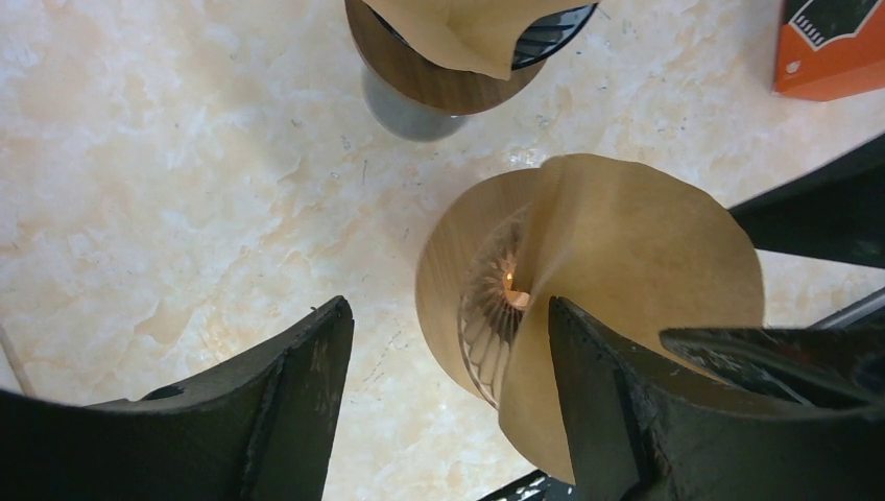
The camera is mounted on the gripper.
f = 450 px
Moving straight along its axis, the tool tip reaches the level of the orange box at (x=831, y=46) after 10.0 in.
Moving straight along its axis, the tool tip reaches the level of the brown paper coffee filter at (x=462, y=31) after 2.4 in.
